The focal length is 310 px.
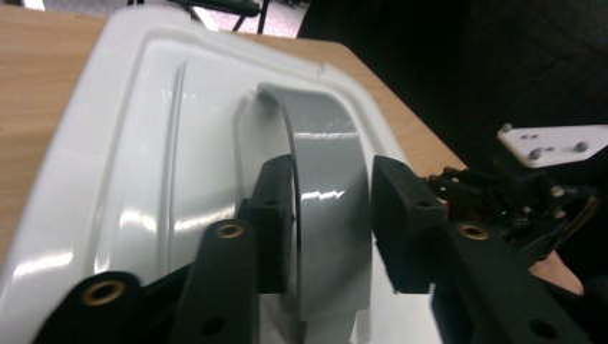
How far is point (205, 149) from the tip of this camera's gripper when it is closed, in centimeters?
10.3

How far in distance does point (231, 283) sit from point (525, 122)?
1394mm

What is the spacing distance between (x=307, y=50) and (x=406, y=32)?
40.16 inches

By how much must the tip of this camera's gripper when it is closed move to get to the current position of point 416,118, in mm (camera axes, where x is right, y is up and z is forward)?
(198, 107, 460)

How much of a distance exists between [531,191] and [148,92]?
279 millimetres

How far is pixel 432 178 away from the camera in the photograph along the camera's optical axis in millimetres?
302

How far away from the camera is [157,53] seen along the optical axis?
215mm

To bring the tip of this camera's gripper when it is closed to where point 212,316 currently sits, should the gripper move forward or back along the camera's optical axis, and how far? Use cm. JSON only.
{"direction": "back", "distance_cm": 6.4}

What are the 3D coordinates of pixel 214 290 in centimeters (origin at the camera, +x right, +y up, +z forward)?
(-1.6, -2.1, 5.5)

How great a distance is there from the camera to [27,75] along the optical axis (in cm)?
29.2

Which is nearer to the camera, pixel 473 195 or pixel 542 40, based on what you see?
pixel 473 195

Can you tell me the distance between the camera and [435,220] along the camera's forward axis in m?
0.08

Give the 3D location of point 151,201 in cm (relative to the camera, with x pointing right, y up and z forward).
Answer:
(-8.0, -1.5, 16.2)

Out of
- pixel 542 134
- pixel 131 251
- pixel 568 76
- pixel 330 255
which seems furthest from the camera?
pixel 568 76

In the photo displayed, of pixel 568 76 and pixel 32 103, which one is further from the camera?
pixel 568 76

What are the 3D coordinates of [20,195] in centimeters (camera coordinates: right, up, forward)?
(-20.2, -1.7, 22.0)

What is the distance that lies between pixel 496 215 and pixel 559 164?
2.28 inches

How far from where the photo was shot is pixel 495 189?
0.26m

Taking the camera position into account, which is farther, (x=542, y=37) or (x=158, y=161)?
(x=542, y=37)

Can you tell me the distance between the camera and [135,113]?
0.19m

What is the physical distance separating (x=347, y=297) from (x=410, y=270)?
0.04 metres

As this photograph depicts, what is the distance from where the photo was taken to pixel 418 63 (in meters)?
1.39

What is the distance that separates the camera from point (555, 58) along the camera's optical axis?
107.9cm

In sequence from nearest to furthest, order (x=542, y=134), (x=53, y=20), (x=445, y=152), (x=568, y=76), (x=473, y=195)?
(x=542, y=134) → (x=473, y=195) → (x=53, y=20) → (x=445, y=152) → (x=568, y=76)

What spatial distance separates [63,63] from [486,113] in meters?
1.34

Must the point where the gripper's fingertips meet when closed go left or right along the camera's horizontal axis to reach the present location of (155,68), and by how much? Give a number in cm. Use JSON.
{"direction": "left", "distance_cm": 11.0}

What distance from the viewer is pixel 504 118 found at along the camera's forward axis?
1.19 metres
